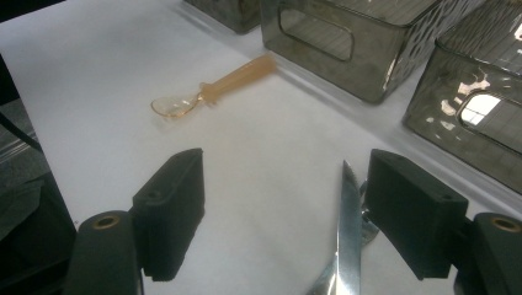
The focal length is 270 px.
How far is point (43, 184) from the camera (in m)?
0.296
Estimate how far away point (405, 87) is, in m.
0.249
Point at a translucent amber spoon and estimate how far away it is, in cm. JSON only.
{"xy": [171, 107], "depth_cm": 26.3}
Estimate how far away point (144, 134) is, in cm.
24.6
